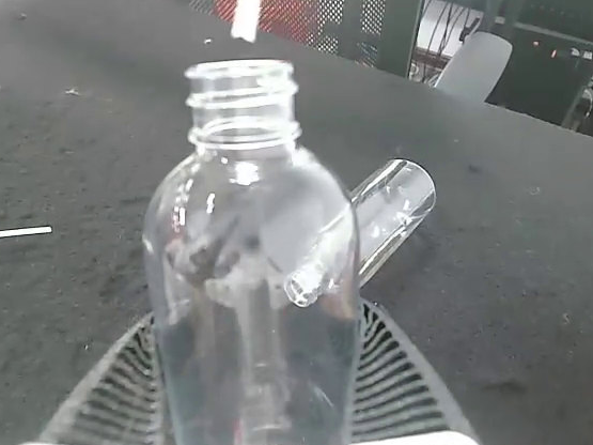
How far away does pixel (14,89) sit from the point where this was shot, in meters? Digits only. 0.371
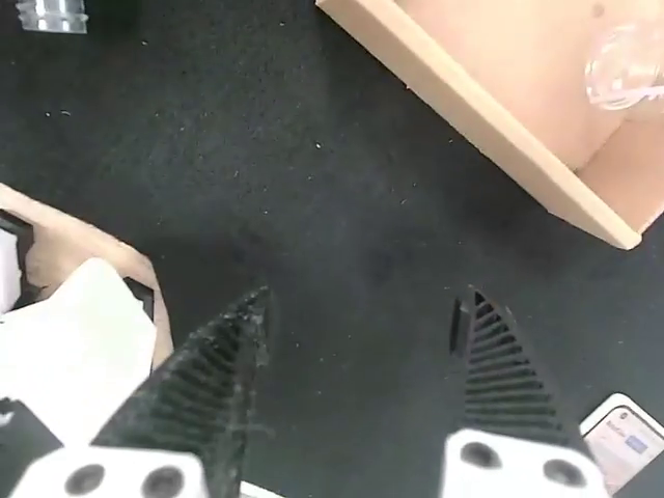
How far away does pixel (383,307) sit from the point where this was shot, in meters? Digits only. 0.240
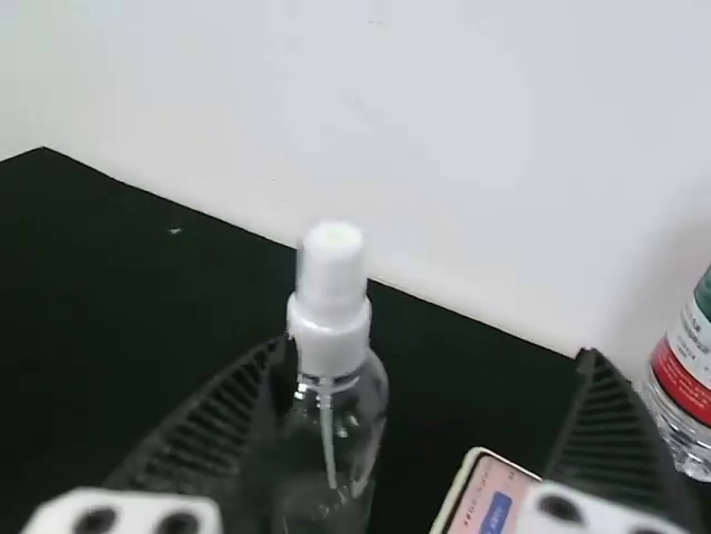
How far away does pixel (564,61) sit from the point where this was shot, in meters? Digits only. 0.245
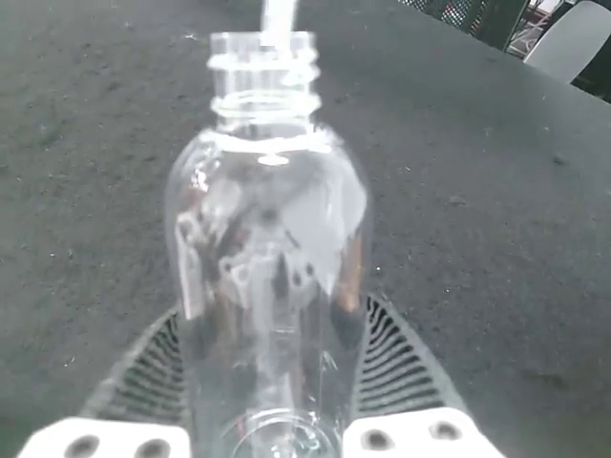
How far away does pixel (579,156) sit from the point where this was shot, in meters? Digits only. 0.319
